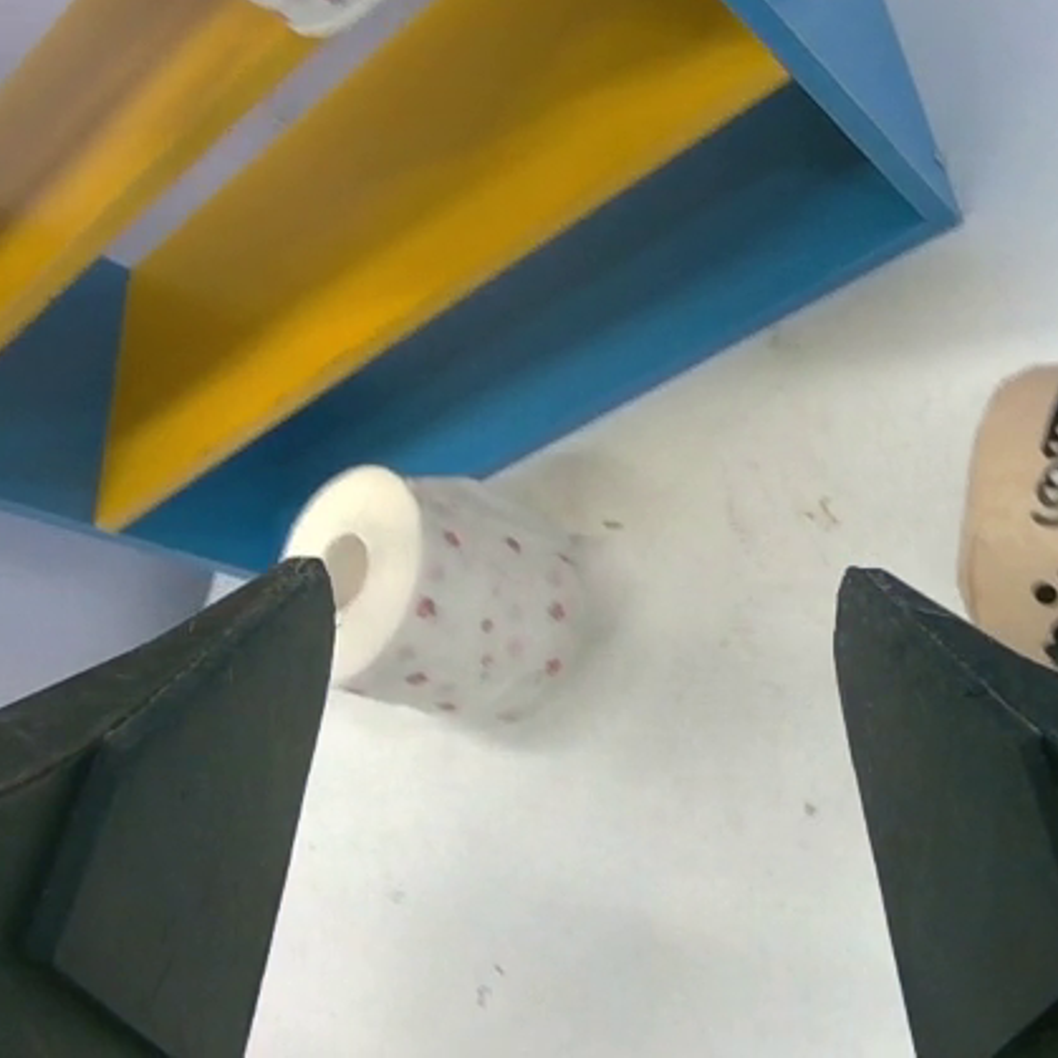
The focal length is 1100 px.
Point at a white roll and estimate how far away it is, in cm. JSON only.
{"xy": [450, 566], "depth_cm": 50.5}
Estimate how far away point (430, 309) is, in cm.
50.9
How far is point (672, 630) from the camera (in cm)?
52.9
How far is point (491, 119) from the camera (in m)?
0.516
